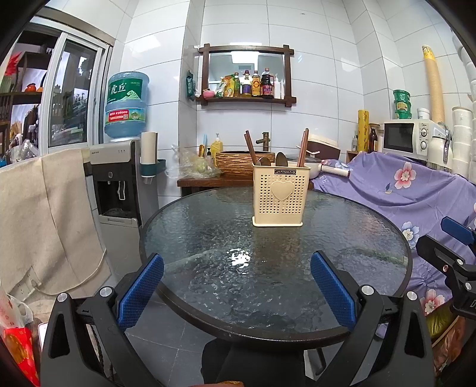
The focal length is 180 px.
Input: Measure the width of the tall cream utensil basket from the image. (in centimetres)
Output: 13.5
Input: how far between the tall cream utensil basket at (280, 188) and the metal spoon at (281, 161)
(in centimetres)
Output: 8.2
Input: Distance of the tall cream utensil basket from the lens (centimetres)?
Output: 43.5
